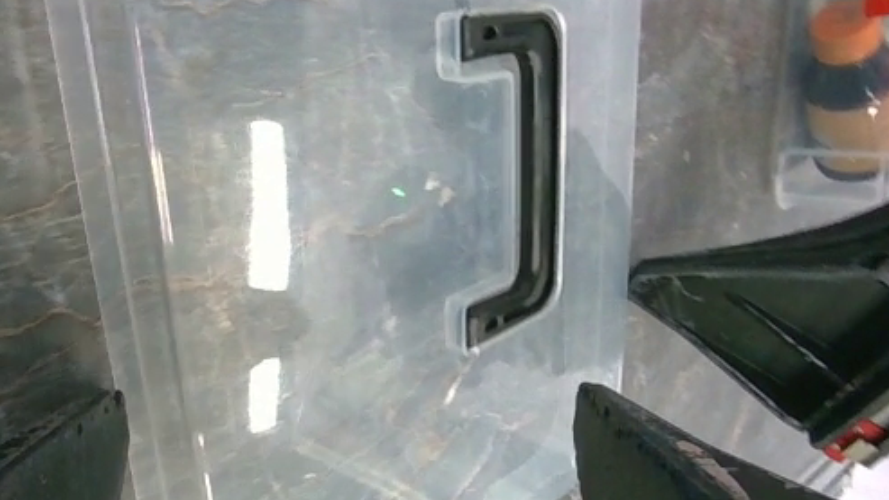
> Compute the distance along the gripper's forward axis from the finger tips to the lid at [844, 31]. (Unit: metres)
0.250
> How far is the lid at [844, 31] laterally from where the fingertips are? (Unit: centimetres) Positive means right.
+23.6
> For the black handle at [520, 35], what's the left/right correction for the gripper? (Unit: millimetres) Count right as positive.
+50
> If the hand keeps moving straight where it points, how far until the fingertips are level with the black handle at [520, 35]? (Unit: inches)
4.7
